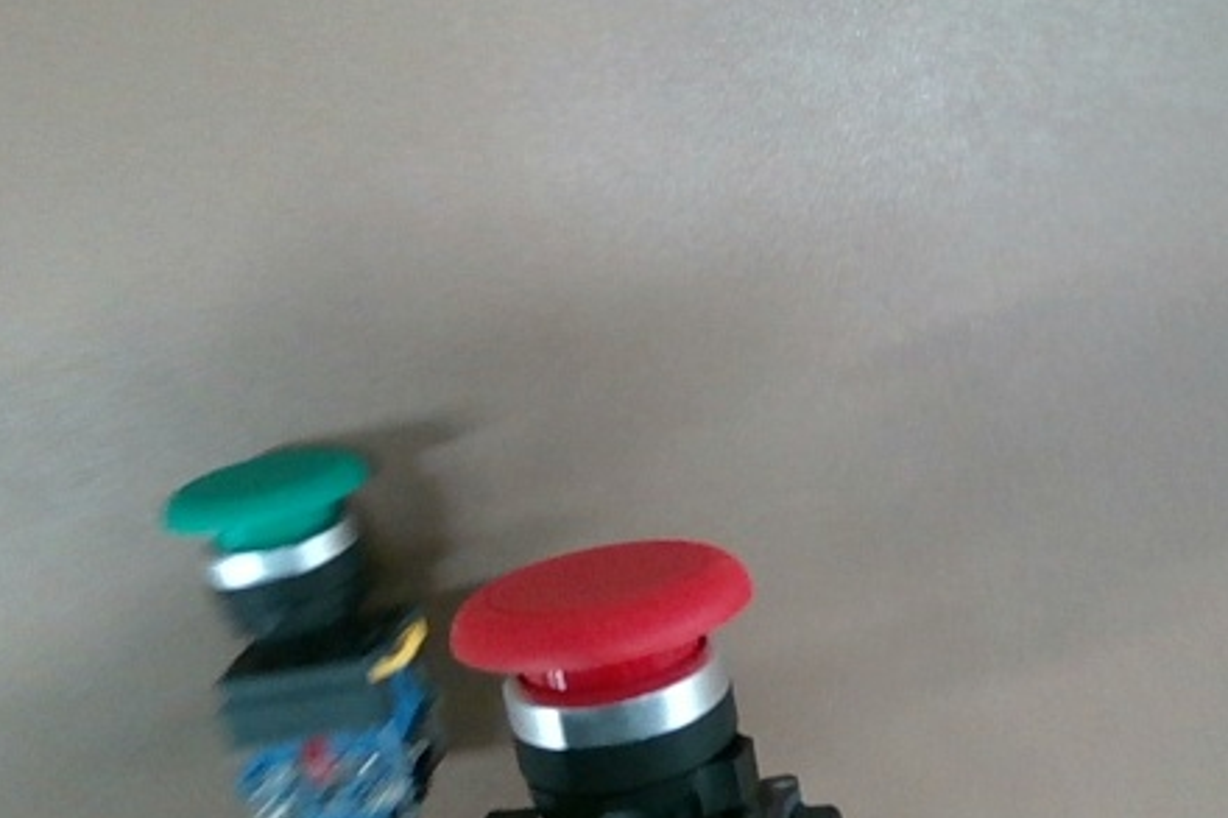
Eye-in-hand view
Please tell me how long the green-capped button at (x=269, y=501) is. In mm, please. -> 37
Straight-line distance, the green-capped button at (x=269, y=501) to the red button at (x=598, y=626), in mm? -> 106
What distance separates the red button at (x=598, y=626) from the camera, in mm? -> 136
